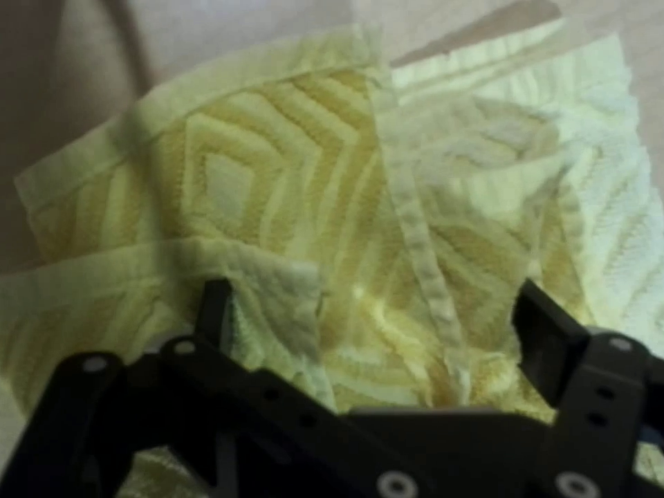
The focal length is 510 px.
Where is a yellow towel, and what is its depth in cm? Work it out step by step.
Location: (355, 185)
Opposite edges: (34, 231), (663, 218)
Apparent size = √((663 − 34)² + (231 − 218)²) = 629 px
Actual size ≈ 19.3 cm
Depth = focal length × actual size / apparent size = 510 × 19.3 / 629 = 15.6 cm
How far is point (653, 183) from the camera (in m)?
0.168
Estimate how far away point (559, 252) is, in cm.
15.2
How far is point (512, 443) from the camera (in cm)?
8.8
